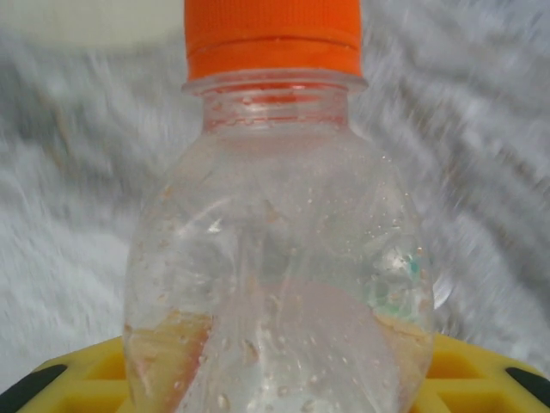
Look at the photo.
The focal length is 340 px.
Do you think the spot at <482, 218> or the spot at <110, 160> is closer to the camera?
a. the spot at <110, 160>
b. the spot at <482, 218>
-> a.
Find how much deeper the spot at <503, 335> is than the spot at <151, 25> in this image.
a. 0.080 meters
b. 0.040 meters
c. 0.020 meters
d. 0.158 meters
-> a.
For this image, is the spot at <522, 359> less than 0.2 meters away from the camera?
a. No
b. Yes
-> a.
